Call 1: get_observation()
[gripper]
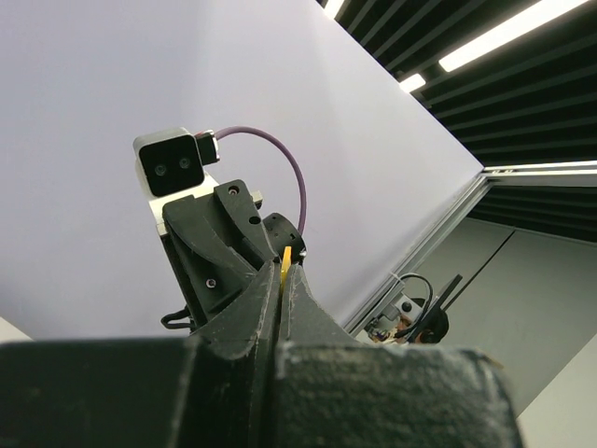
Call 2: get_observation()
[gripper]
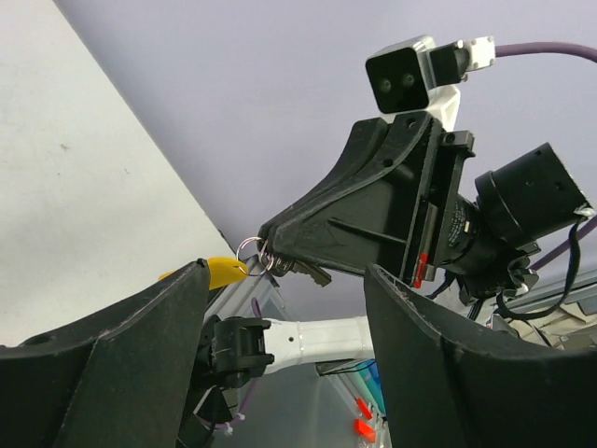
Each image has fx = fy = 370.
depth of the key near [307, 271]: 18.3 cm
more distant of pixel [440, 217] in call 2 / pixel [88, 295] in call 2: pixel [88, 295] in call 2
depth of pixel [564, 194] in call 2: 23.7 cm
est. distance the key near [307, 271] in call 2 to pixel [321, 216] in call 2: 2.8 cm
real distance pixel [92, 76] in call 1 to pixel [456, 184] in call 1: 82.0 cm
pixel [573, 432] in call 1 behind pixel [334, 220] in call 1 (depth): 111.7 cm
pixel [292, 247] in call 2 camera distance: 17.0 cm
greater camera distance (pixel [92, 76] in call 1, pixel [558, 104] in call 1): pixel [558, 104] in call 1
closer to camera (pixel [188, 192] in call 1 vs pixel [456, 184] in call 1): pixel [188, 192] in call 1
